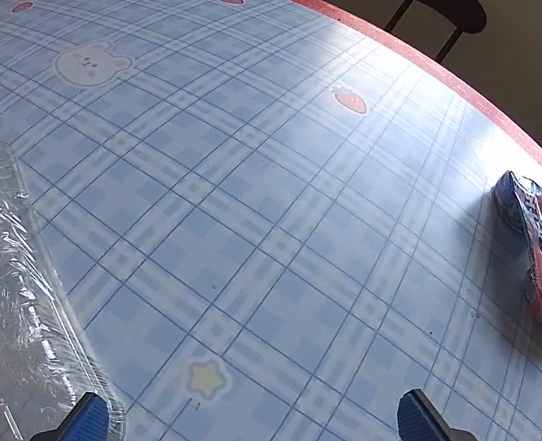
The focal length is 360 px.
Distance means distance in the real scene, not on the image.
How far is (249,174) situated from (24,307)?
0.411 feet

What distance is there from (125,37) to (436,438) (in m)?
0.308

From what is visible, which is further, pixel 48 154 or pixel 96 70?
pixel 96 70

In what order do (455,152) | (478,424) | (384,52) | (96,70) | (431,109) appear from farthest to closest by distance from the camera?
(384,52) > (431,109) > (455,152) > (96,70) > (478,424)

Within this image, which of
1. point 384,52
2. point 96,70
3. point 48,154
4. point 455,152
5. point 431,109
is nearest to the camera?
point 48,154

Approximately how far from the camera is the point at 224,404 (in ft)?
0.402

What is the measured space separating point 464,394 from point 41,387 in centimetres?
19.3

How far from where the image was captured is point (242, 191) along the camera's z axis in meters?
0.179

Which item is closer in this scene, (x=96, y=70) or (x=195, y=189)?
(x=195, y=189)

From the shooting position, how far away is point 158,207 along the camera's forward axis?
16.3cm

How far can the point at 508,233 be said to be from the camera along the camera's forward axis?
8.63 inches

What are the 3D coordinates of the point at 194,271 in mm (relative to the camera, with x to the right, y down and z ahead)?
(-33, 21, 150)

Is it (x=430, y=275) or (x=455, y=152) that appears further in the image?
(x=455, y=152)

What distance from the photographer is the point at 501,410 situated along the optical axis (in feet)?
0.476

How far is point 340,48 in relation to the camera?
296 mm

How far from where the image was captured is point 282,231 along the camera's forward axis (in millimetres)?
171

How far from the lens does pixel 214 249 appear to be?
15.8cm

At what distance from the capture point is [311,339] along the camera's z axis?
0.145 m

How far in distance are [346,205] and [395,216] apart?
31 millimetres

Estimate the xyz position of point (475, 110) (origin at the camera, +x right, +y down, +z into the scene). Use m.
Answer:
(0.202, -0.119, 0.308)

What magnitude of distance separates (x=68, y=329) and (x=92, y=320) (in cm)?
1.1

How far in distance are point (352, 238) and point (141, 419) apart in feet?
0.422

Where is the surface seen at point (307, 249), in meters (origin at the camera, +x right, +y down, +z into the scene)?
(0.017, 0.013, 0.169)
